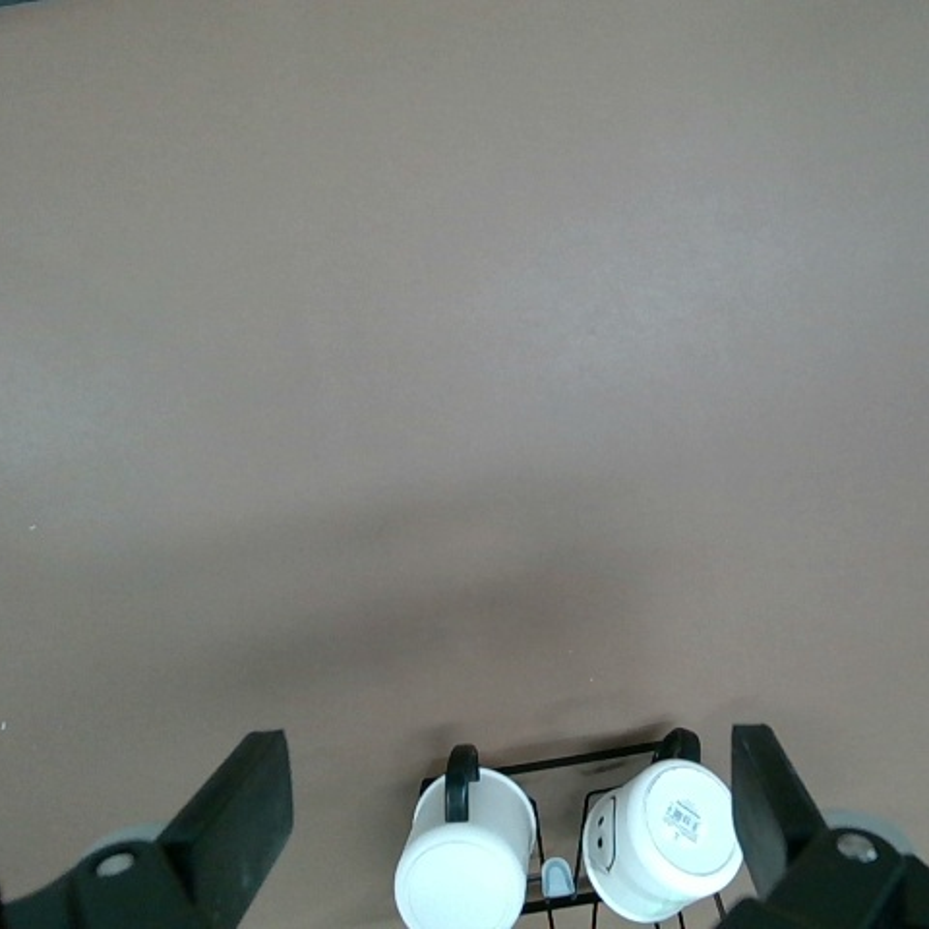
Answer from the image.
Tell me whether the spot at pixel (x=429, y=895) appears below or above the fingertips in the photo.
below
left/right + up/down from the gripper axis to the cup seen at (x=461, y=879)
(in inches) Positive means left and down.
[2.1, 9.9]
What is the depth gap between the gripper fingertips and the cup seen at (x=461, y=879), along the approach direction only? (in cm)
30.6
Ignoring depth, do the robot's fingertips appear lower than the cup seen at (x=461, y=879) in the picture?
no
